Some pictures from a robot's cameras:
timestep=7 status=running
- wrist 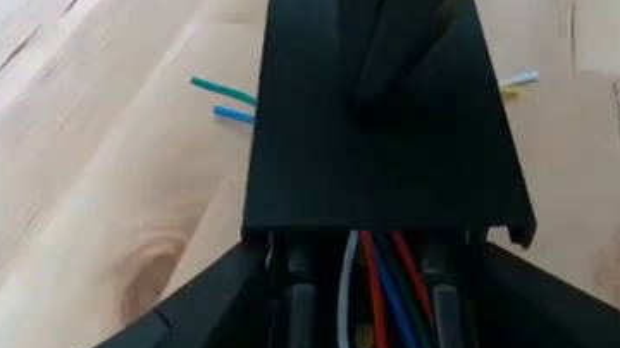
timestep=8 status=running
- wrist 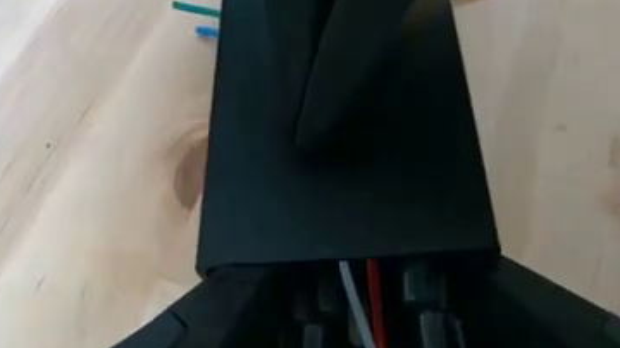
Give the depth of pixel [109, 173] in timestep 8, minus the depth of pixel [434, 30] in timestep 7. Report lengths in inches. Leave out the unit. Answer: 2.5
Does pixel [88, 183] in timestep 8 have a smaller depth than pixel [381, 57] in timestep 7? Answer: no
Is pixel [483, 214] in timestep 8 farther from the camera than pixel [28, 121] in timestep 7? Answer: no
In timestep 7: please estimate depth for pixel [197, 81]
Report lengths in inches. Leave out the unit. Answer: 7.6
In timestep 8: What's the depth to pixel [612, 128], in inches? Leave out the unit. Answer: 5.9
